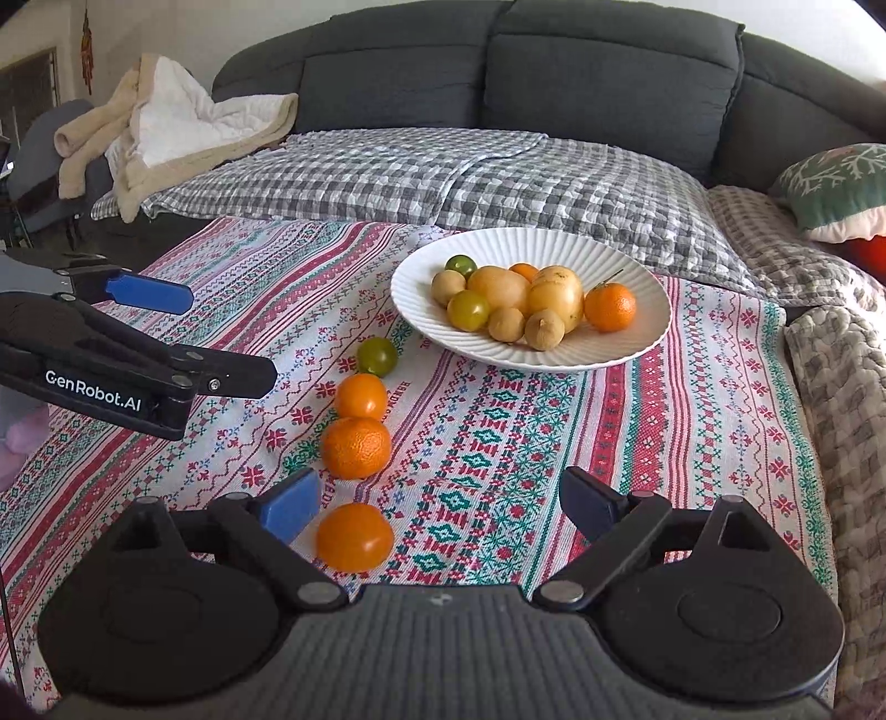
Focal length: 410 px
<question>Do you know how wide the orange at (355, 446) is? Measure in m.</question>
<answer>It's about 0.037 m across.</answer>
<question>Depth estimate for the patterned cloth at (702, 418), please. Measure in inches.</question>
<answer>It's 8.8 in away.</answer>
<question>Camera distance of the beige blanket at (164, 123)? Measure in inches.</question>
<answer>Looks like 34.8 in.</answer>
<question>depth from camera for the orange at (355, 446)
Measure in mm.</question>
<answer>Estimated at 199 mm.</answer>
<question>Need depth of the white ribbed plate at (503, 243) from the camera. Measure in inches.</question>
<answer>It's roughly 14.4 in from the lens.</answer>
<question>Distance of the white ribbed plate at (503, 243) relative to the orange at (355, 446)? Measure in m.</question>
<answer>Straight line: 0.251 m.</answer>
